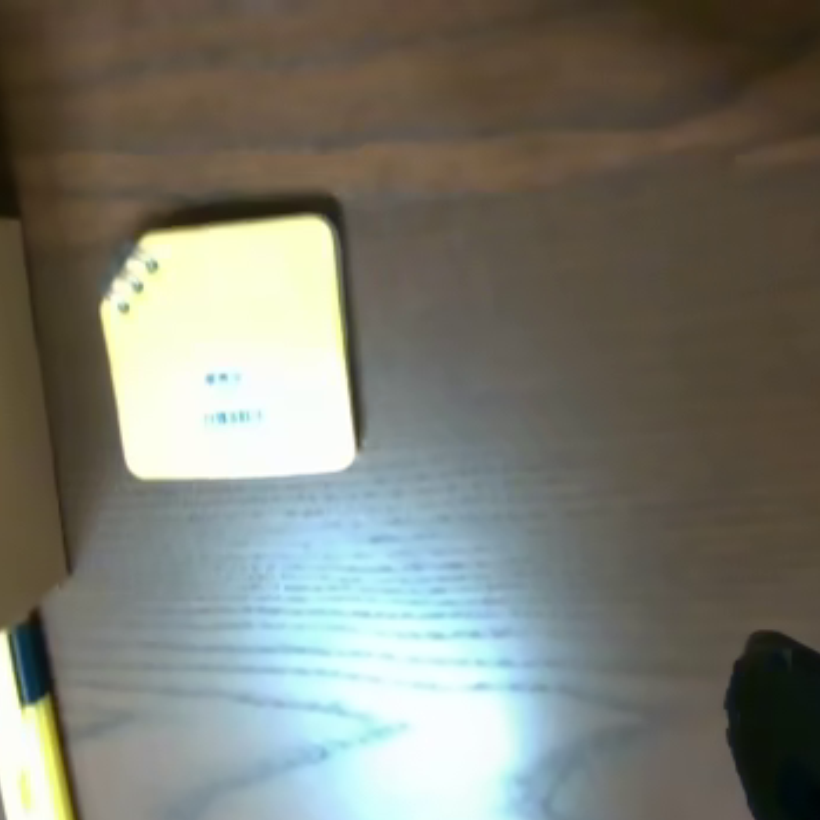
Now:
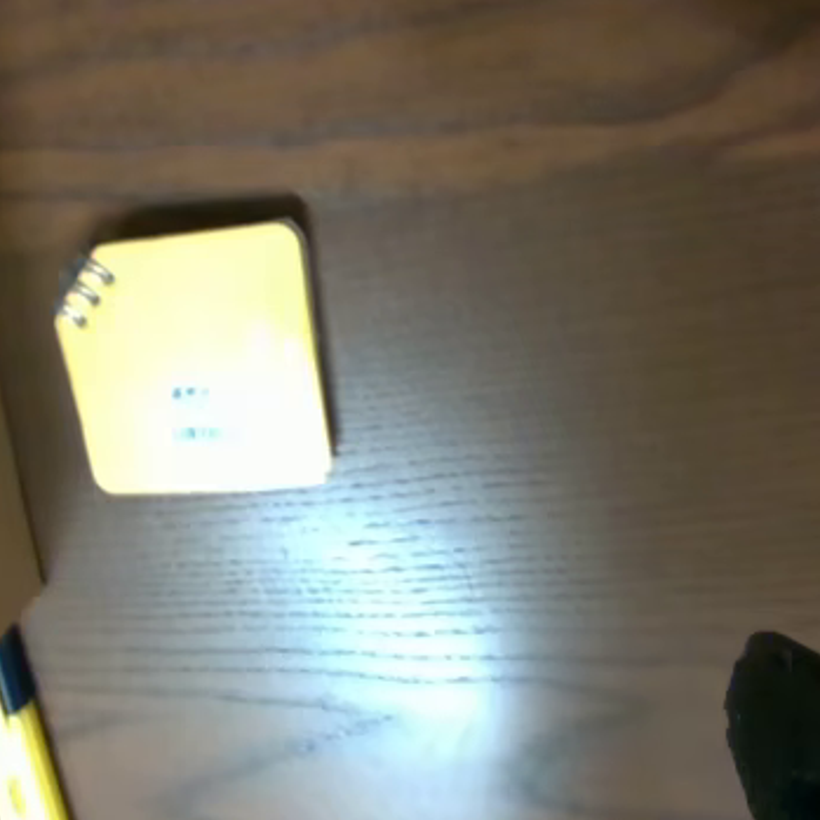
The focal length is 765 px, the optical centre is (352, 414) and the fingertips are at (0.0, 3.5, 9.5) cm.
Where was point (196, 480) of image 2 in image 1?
[224, 466]
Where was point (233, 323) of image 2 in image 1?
[268, 311]
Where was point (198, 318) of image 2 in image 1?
[234, 305]
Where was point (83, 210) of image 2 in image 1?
[132, 207]
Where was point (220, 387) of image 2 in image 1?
[253, 373]
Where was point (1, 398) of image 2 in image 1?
[43, 384]
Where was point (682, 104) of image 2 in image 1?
[695, 112]
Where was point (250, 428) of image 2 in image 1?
[279, 415]
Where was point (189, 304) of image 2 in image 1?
[226, 291]
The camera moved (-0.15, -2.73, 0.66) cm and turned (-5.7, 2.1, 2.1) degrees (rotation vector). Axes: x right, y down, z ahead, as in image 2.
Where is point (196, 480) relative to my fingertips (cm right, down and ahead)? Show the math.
Same point in image 1: (224, 466)
Lens distortion: small
Corrected for the turn = (224, 466) rotated by (5.7, -2.1, -2.1) degrees = (196, 395)
Parallax in y = 395 - 480 = -85 px
Pixels from centre = 395 - 414 = -19 px
Depth = (focal length · move down - pixels from centre · move ahead) / parallax = (765 · (-2.73) - (-19) · 0.66) / (-85) = (-2088.45 - (-12.54)) / (-85) = -2075.91 / (-85) = 24.4 cm
Right of the camera = (x - centre x) · depth / focal length = (196 - 352) · 24.4 / 765 = -5.0 cm
Down from the camera = (y - centre y) · depth / focal length = (480 - 414) · 24.4 / 765 = 2.1 cm
From the fingertips = (right, down, depth) - fingertips = (-5.0, 2.1, 24.4) - (0.0, 3.5, 9.5) = (-5.0, -1.4, 14.9) cm
Between the fingers? no
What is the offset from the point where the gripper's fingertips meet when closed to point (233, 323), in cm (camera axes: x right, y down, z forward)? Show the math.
Same point in image 1: (268, 311)
Lens distortion: small
Corrected for the turn = (268, 311) rotated by (5.7, -2.1, -2.1) degrees = (232, 235)
Parallax in y = 235 - 323 = -88 px
Pixels from centre = 235 - 414 = -179 px
Depth = (focal length · move down - pixels from centre · move ahead) / parallax = (765 · (-2.73) - (-179) · 0.66) / (-88) = (-2088.45 - (-118.14)) / (-88) = -1970.31 / (-88) = 22.4 cm
Right of the camera = (x - centre x) · depth / focal length = (233 - 352) · 22.4 / 765 = -3.5 cm
Down from the camera = (y - centre y) · depth / focal length = (323 - 414) · 22.4 / 765 = -2.7 cm
From the fingertips = (right, down, depth) - fingertips = (-3.5, -2.7, 22.4) - (0.0, 3.5, 9.5) = (-3.5, -6.2, 12.9) cm
Between the fingers? no
